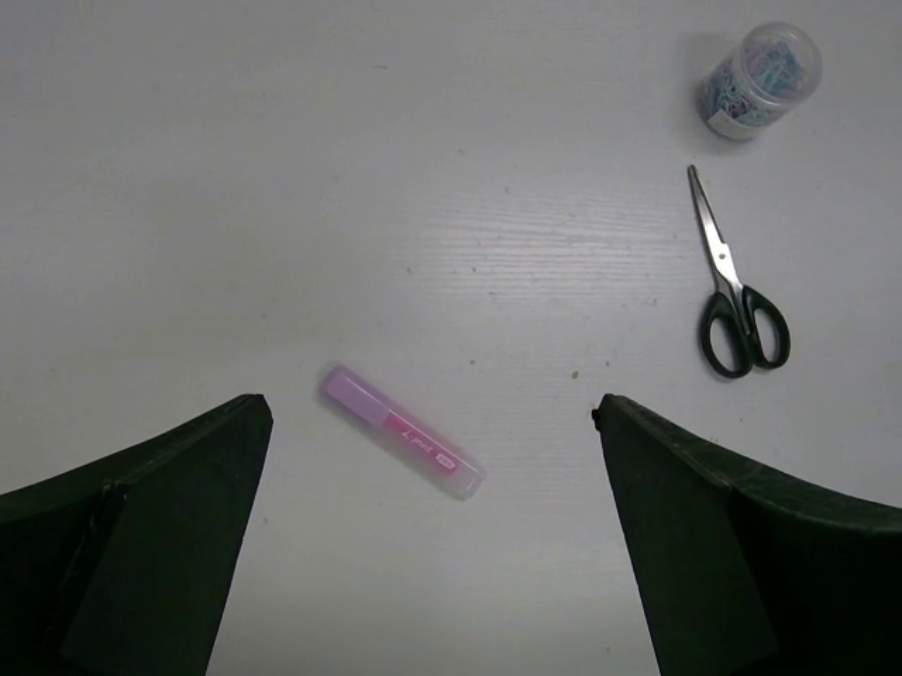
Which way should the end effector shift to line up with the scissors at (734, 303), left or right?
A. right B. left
A

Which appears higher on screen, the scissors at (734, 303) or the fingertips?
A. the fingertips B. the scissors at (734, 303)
B

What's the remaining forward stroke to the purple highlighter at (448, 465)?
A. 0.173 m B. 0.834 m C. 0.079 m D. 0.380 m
C

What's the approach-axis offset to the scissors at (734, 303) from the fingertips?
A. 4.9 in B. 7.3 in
B

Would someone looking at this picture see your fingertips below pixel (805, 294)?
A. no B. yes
B

